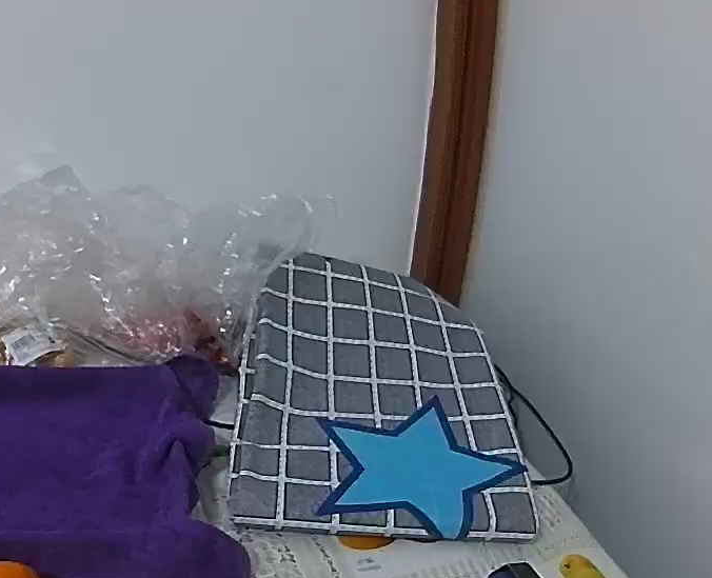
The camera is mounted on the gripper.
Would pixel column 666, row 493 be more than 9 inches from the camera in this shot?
Yes.

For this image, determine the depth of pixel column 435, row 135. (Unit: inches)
31

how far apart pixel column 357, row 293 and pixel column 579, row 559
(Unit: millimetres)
332

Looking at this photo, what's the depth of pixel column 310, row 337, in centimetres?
60

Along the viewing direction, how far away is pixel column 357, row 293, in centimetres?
65

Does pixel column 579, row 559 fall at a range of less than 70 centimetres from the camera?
Yes.

